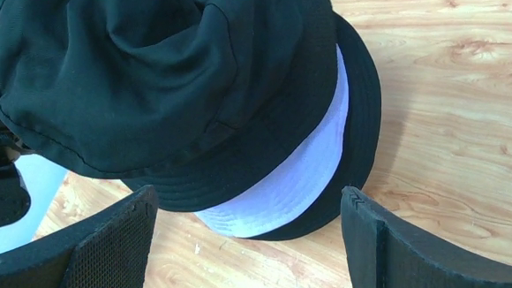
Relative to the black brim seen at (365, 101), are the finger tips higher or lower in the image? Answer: Lower.
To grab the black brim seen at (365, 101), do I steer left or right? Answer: Right.
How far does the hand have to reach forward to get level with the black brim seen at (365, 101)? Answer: Around 16.3cm.
